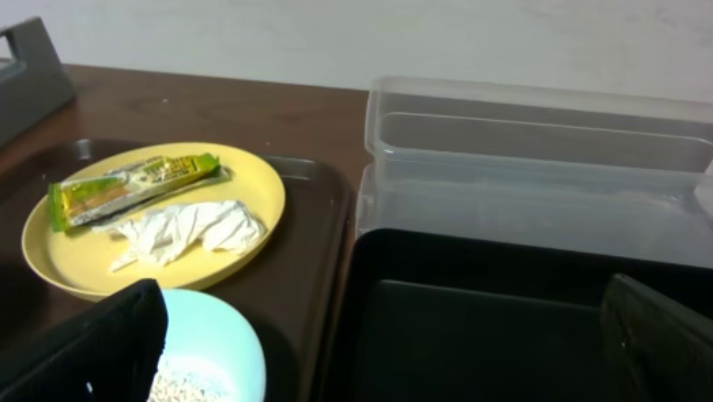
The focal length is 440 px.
Before grasping the yellow-green plate seen at (249, 186), should you move the gripper right?
No.
Gripper needs to face the light blue bowl seen at (222, 341). What's the shift across and up/down? In centimeters, please. Roughly is fine. Don't use digits.
Eight centimetres left, eleven centimetres down.
how far do I still have to push forward to be even with the light blue bowl seen at (222, 341)
In centimeters, please. Roughly is fine. Don't use digits.
Ten centimetres.
Side of the snack wrapper seen at (135, 188) with respect to the end effector: left or right?
Left.
how much further forward from fingertips to the yellow-green plate seen at (249, 186)
In centimeters, please. Roughly is fine. Don't use digits.
Twenty-seven centimetres.
